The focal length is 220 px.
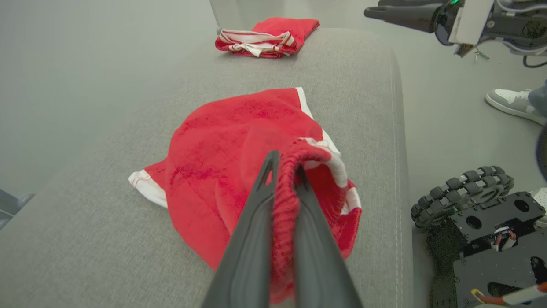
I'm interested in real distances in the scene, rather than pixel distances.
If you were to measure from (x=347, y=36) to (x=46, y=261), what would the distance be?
0.607 meters

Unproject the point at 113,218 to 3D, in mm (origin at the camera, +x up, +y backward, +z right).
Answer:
(-71, -233, -176)

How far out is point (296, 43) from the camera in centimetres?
38.1

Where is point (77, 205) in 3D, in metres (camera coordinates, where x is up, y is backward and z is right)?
(-0.063, -0.256, -0.239)

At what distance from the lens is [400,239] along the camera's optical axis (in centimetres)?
19.8

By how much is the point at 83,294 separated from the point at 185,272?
9.8 cm

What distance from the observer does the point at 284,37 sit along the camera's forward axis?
0.379 m

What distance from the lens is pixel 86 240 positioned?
0.728 ft

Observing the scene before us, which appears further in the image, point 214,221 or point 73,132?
point 73,132

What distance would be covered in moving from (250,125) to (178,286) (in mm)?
161

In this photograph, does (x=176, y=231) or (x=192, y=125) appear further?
(x=192, y=125)

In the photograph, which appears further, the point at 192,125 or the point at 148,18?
the point at 148,18

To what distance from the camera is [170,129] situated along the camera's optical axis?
0.319m

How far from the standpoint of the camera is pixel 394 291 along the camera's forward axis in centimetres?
17.4

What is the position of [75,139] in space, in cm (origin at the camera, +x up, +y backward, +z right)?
(3.8, -56.3, -53.9)

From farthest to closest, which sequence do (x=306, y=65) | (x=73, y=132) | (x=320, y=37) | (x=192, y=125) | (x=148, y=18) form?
(x=148, y=18) > (x=73, y=132) > (x=320, y=37) > (x=306, y=65) > (x=192, y=125)

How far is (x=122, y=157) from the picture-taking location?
29.9 centimetres

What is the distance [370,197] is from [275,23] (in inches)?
17.22

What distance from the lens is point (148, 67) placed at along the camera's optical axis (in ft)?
2.367

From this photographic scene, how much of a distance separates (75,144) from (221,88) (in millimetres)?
496

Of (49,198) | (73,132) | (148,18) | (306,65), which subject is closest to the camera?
(49,198)

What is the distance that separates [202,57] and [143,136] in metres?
0.262

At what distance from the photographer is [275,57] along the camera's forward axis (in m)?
0.420
